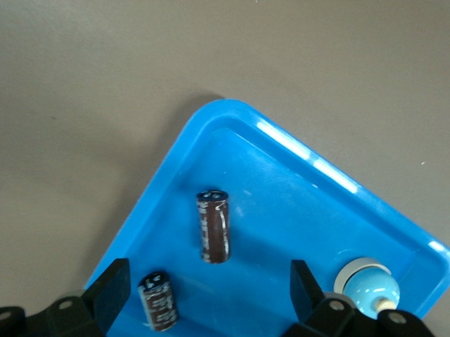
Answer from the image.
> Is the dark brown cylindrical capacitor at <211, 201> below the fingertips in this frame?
No.
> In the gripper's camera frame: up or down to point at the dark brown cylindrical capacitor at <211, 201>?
Should be up.
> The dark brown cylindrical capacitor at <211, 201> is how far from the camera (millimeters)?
I'd estimate 232 mm.
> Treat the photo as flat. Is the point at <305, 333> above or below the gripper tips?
The point at <305, 333> appears below the gripper tips in the photo.
